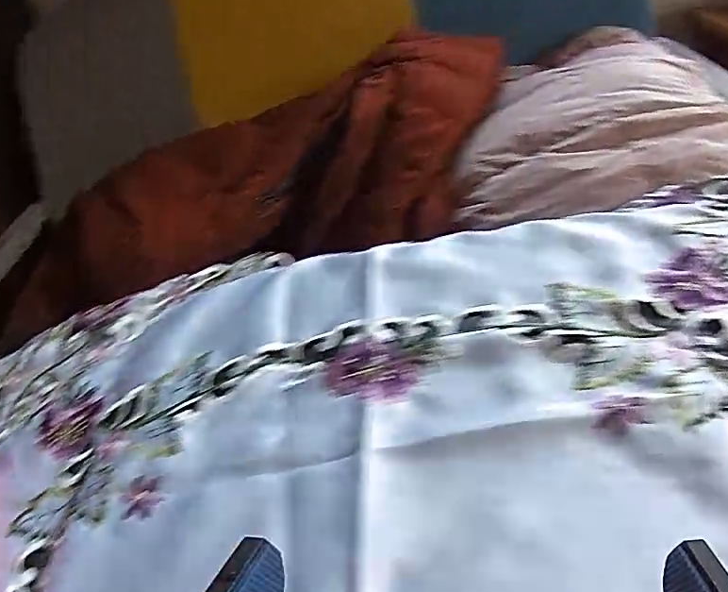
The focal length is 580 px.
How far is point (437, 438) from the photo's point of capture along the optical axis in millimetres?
284

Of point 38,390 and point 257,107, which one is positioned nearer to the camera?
point 38,390

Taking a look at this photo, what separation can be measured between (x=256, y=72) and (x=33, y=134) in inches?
18.97

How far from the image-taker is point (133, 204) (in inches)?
29.76

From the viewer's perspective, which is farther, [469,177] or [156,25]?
[156,25]

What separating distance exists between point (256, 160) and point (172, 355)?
39.7cm

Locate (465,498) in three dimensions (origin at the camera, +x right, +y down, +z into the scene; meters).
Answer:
(0.045, 0.093, 0.251)

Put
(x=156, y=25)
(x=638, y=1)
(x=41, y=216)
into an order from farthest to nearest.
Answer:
(x=41, y=216) → (x=156, y=25) → (x=638, y=1)

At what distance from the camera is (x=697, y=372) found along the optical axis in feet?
0.88

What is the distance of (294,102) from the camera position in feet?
2.69

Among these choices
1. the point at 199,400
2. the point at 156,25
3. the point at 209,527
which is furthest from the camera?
the point at 156,25

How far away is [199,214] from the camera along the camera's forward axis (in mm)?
688

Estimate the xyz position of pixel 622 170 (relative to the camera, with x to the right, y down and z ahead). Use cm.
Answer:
(23.0, -12.2, 48.6)

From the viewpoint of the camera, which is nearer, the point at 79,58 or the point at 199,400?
the point at 199,400

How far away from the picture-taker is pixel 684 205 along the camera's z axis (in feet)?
1.31

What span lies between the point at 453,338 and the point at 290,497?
13.3 cm

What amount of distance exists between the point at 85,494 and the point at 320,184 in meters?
0.43

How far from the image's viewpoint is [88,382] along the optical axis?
416 millimetres

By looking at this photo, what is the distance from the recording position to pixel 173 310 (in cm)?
45.7

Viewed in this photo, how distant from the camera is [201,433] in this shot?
1.074 ft

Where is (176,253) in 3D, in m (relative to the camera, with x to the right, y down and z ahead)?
(-0.212, -0.052, 0.633)

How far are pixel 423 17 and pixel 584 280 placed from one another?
63.0 cm

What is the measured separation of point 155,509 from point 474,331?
212mm
